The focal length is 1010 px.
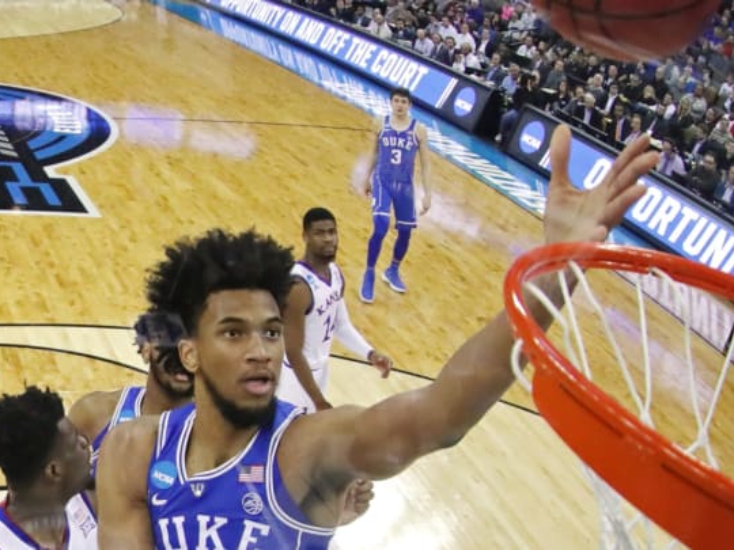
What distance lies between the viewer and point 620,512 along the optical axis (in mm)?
2070

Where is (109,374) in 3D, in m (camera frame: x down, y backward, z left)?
(0.60, -6.14, 1.55)

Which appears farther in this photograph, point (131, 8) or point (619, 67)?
point (131, 8)

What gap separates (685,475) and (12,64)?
13712mm

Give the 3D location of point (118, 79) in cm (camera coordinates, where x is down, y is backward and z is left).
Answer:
(-259, -1345, 328)

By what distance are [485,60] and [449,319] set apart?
25.7 feet

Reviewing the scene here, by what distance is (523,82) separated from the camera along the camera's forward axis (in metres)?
12.3

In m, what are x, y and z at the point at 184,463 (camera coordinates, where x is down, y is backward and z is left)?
(0.44, -2.36, 0.42)

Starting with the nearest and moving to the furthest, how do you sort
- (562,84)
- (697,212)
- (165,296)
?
(165,296), (697,212), (562,84)

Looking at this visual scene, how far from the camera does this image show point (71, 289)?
7.29 m

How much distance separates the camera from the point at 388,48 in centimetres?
1464

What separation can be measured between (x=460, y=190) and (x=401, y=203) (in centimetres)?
261

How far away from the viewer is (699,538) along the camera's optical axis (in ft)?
5.13

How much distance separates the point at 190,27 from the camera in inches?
684

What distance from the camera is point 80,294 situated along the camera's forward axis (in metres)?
7.23

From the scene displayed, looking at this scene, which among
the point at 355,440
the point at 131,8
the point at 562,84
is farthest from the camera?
the point at 131,8

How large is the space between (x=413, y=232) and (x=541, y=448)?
3523 mm

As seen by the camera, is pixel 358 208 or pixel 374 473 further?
pixel 358 208

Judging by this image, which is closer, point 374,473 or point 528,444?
point 374,473

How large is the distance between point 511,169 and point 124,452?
9438 mm

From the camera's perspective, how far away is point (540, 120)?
1172cm

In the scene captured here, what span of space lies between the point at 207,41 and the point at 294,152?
622cm

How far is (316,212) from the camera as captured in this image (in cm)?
505
